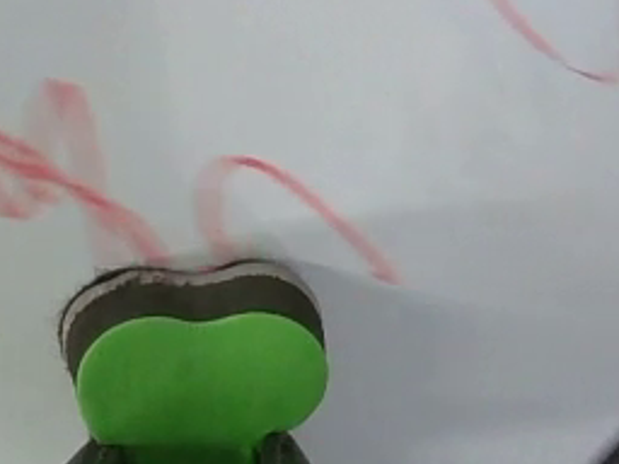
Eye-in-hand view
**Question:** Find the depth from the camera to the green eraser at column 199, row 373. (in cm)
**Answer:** 12.8

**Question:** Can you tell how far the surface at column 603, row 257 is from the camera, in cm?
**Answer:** 16.4

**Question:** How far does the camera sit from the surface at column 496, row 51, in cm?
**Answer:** 14.0

